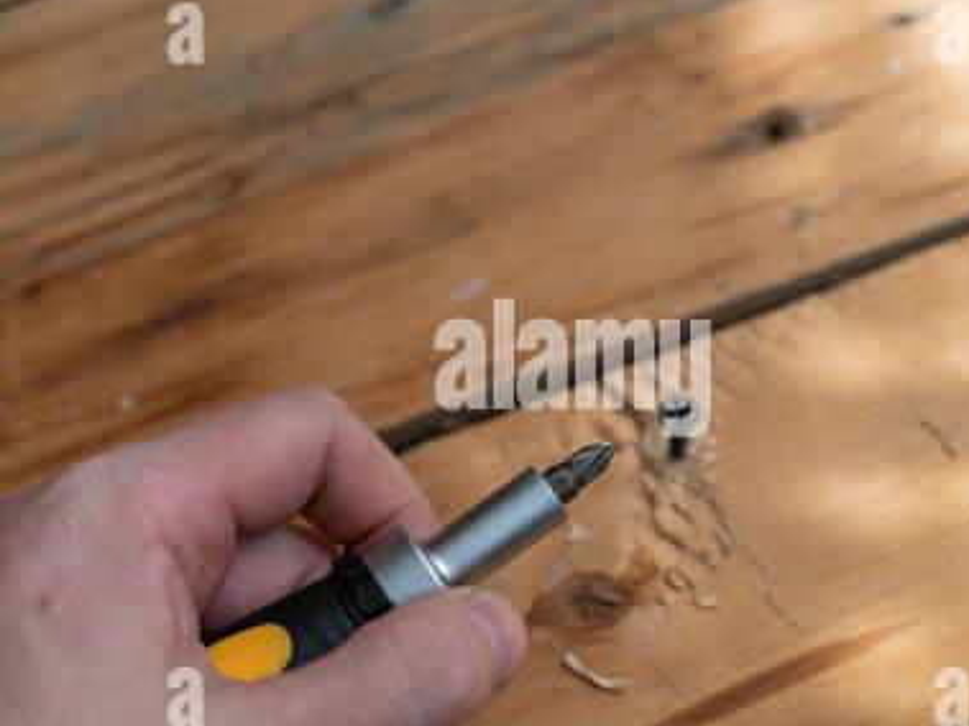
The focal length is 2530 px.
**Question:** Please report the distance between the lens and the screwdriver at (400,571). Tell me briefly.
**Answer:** Approximately 59.6 centimeters.

